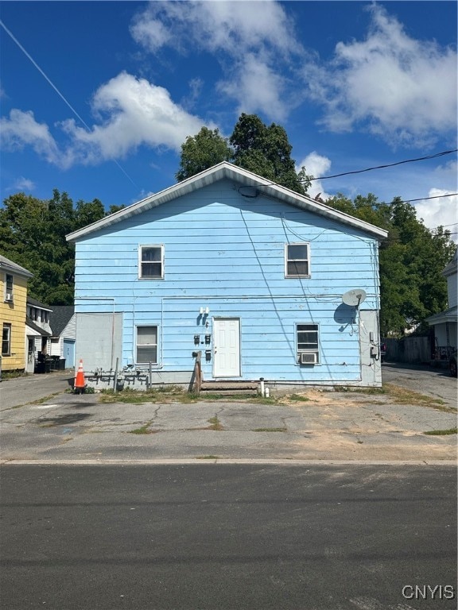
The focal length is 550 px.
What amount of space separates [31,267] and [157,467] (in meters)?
47.0

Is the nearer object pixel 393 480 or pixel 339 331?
pixel 393 480

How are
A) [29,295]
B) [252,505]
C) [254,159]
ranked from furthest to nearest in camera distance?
[29,295] > [254,159] > [252,505]

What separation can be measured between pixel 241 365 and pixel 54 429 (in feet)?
24.7

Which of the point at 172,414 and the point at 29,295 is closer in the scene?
the point at 172,414

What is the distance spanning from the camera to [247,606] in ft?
12.5

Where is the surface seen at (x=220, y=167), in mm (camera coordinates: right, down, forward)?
(-270, -4440, 17719)

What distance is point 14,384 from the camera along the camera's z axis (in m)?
23.2

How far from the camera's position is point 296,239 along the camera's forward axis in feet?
59.0

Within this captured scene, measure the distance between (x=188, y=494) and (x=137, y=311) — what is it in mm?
11652

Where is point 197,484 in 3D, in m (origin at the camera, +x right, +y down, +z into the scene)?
(-0.41, 2.33, 7.07)

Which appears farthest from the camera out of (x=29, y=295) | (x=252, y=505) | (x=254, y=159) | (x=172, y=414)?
(x=29, y=295)

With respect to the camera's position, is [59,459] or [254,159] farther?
[254,159]

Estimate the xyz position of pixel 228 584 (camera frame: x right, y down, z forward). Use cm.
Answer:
(0, 212, 414)

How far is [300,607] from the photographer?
3803mm

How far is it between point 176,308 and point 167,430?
23.7 ft

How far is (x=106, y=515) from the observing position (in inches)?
229

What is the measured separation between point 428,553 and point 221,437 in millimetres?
5887

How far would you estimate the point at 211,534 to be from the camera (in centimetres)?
518

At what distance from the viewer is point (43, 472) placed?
7785 mm

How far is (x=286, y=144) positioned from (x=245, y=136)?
11.0ft

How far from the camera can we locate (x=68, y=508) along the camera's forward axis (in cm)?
607

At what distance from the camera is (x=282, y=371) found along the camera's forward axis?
17609mm
